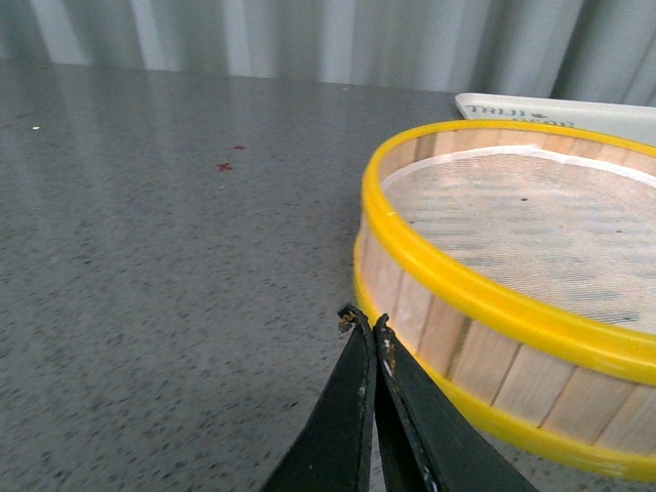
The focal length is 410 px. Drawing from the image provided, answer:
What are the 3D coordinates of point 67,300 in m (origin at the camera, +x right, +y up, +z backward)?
(-0.138, -0.026, -0.215)

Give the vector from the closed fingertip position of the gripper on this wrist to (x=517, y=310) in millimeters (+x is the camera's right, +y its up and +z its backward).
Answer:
(54, 2, -33)

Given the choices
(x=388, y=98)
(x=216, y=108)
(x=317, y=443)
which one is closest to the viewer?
(x=317, y=443)

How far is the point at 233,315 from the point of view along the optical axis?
0.699 feet

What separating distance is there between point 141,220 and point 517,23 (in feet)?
1.935

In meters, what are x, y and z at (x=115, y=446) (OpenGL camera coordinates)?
(-0.080, -0.073, -0.153)

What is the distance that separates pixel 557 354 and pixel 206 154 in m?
0.339

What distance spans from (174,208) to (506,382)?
24.6cm

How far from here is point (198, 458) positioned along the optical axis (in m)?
0.151

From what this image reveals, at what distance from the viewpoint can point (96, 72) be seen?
0.636m

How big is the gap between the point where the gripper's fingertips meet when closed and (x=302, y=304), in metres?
0.123

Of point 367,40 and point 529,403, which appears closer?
point 529,403

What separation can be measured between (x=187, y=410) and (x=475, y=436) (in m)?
0.135

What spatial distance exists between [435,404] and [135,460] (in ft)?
0.422

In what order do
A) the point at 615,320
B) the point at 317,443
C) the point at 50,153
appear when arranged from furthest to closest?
1. the point at 50,153
2. the point at 615,320
3. the point at 317,443

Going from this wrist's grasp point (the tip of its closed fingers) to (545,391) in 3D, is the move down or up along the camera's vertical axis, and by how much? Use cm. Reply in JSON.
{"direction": "down", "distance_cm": 2.8}

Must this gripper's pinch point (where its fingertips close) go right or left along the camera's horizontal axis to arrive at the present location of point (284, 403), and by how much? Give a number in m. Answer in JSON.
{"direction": "left", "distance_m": 0.027}

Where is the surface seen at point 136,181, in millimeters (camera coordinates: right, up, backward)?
(-155, 57, -331)

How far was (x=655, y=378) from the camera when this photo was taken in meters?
0.124

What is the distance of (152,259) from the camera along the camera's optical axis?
248mm

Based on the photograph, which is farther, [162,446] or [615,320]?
[615,320]

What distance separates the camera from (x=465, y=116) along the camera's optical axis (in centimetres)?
52.1

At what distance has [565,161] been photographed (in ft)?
0.966

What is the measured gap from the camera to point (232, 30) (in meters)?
0.609

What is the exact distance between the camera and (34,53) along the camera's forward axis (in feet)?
2.176

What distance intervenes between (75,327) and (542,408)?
8.28 inches

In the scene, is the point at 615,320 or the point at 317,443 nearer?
the point at 317,443
